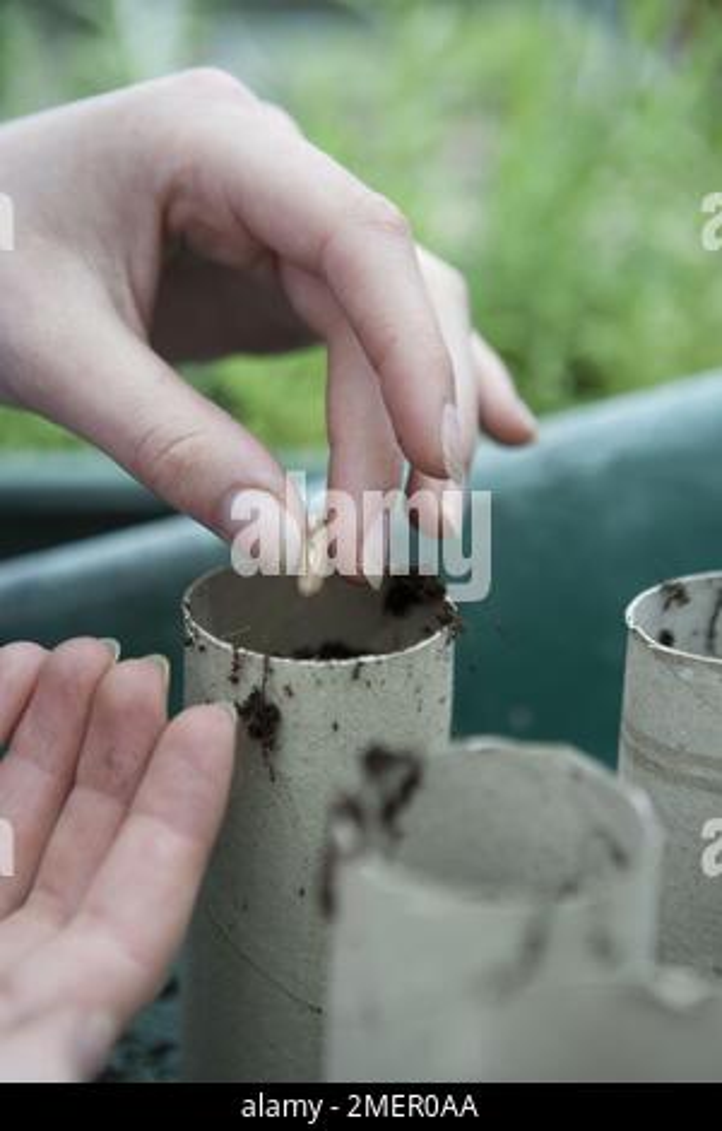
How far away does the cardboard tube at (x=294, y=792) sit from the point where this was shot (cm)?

37.0

